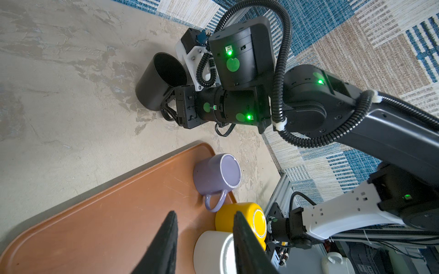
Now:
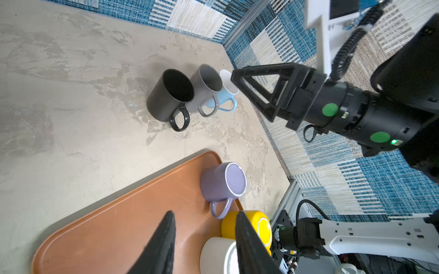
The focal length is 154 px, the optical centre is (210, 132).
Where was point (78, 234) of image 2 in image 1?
[56, 232]
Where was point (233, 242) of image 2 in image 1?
[229, 235]
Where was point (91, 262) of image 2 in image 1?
[71, 263]
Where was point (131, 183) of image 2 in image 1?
[119, 175]
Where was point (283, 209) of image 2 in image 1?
[274, 202]
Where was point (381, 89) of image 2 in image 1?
moved
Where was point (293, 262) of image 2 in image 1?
[285, 253]
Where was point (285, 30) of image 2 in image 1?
[278, 23]
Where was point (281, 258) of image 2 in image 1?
[273, 250]
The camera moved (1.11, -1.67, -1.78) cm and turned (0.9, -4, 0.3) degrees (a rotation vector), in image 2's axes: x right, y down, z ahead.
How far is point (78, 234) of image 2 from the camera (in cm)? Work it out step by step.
Match in image 1: (56, 232)
Lens distortion: small, but non-square pixels can throw off triangulation
Estimated depth ≈ 23.1 cm
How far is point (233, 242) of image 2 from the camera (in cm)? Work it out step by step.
Match in image 1: (229, 235)
Lens distortion: small, but non-square pixels can throw off triangulation
Estimated depth ≈ 30.7 cm
